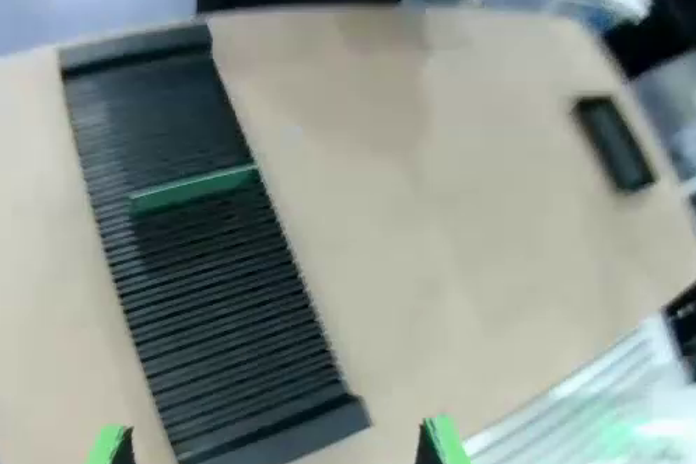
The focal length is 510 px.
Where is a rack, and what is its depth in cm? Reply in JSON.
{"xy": [203, 248], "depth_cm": 47.4}
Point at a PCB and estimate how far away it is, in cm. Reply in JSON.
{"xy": [193, 189], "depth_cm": 46.6}
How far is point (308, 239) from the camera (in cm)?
53.1
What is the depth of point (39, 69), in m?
0.503
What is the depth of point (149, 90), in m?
0.507
